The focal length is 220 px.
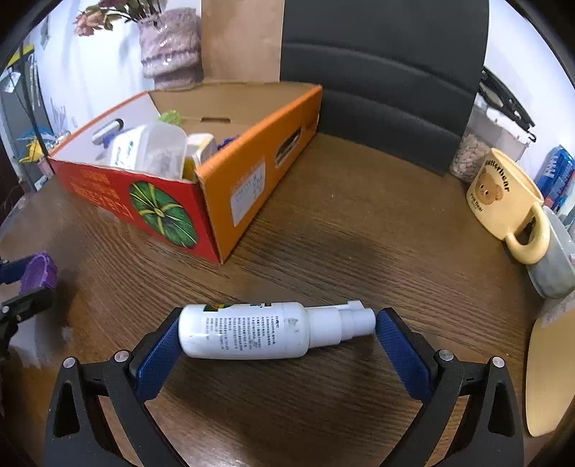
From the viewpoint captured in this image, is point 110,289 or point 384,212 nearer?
point 110,289

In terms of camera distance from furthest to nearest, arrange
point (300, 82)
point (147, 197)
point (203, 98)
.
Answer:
1. point (203, 98)
2. point (300, 82)
3. point (147, 197)

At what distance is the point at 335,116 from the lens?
0.807 ft

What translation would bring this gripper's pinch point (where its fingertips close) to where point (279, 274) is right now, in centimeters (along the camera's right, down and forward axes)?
(-0.5, -1.7, 0.9)

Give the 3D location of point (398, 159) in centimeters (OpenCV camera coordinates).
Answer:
(14.6, -10.8, 24.2)

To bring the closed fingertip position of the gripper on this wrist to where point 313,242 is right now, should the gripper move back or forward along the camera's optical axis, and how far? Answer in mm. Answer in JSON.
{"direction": "forward", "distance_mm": 25}

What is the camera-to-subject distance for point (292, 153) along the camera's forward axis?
19.3 centimetres

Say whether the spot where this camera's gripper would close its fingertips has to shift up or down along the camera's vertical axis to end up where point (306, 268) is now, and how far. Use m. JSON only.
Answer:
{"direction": "up", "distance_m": 0.020}

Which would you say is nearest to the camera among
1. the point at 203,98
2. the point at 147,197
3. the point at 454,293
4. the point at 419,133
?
the point at 147,197

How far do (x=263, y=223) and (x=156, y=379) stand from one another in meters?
0.13

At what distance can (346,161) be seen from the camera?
22.6 centimetres

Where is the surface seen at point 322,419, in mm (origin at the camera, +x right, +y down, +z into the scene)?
(19, 89, 84)

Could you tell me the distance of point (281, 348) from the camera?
0.297 ft

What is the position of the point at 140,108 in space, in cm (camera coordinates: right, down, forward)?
(-25.4, -23.8, 27.2)

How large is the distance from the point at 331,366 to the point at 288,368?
2.3cm

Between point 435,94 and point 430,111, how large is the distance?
2.4cm

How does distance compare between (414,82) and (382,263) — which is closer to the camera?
(382,263)

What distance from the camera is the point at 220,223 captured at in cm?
11.6

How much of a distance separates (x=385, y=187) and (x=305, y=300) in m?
0.15

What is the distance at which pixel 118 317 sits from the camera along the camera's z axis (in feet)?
0.36

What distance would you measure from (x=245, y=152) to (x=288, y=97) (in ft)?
0.60

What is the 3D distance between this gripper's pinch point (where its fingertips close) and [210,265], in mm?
56

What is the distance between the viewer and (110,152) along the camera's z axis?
0.435 feet

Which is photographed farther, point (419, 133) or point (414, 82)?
point (419, 133)

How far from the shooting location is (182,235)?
124mm

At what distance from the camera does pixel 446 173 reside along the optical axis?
0.767 ft

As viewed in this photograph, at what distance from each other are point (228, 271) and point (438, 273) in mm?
155
